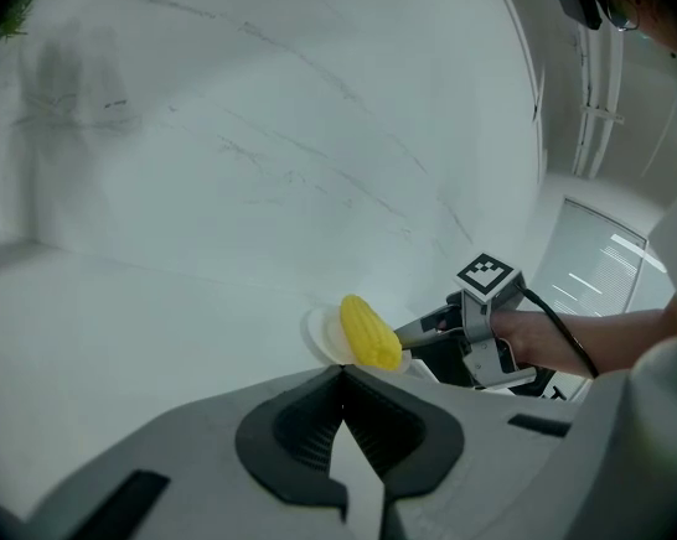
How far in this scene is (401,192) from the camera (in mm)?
347

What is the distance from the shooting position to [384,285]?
0.454 metres

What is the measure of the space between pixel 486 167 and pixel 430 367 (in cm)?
68.4

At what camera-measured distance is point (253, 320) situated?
208 millimetres

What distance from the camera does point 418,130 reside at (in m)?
0.299

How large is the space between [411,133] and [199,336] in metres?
0.441

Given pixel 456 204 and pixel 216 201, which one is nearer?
pixel 216 201

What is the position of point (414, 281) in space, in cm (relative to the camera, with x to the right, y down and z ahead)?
(22.5, 3.4, 53.0)

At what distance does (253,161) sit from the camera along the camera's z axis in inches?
7.82

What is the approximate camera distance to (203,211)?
0.192m

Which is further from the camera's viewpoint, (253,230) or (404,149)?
(404,149)

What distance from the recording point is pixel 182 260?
19.9cm

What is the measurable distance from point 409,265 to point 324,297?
0.254m

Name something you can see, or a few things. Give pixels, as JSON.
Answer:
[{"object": "corn", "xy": [368, 330]}]

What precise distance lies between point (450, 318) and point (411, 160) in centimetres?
29.9

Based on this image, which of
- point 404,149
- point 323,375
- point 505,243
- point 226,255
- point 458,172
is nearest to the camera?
point 323,375

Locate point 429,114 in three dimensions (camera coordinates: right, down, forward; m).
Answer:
(0.183, -0.315, 0.294)

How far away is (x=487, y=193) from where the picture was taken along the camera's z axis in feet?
1.918
